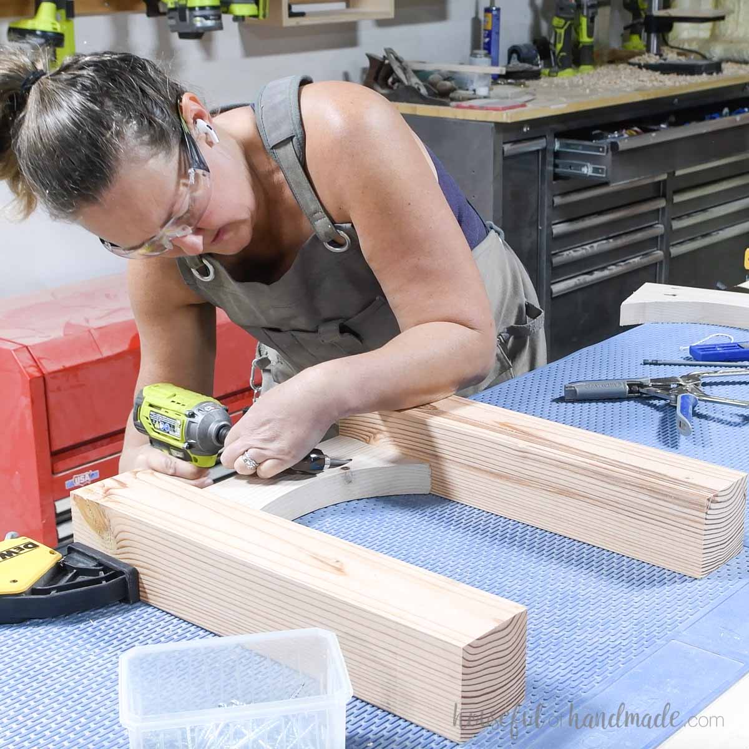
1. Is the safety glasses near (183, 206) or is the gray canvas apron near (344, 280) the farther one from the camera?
gray canvas apron
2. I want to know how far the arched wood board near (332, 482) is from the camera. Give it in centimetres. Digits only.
199.7
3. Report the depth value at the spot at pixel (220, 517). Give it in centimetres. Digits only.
180.5
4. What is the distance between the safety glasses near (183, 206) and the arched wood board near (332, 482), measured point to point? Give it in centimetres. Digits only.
42.4
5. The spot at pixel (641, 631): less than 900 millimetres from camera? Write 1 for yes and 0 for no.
0
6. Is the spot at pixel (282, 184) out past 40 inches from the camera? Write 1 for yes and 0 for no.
1
